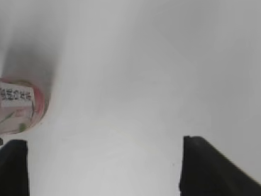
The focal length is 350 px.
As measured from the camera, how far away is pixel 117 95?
40.3cm

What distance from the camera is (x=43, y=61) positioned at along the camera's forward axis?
0.407 metres

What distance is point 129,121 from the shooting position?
1.322 feet

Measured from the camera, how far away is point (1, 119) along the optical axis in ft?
0.922

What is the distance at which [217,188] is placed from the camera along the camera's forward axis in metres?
0.090

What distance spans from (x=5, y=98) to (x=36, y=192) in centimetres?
16.8

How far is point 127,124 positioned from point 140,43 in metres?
0.095

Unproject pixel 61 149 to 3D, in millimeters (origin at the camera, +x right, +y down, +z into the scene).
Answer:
(-82, 61, 408)

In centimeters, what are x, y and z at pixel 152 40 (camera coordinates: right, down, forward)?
(2.5, -6.6, 40.0)

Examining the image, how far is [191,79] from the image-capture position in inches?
15.68

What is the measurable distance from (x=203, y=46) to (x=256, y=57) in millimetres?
57

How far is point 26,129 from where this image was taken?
373mm

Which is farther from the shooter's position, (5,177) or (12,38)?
(12,38)

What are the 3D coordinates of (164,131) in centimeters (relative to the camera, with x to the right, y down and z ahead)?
(3.9, 3.8, 40.1)

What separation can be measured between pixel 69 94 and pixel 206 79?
159mm

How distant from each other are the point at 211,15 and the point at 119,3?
0.343ft

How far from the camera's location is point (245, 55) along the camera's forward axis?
0.395 metres

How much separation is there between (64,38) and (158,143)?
16.5 cm

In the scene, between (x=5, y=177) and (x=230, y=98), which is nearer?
(x=5, y=177)

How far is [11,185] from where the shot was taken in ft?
0.330

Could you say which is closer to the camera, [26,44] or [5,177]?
[5,177]
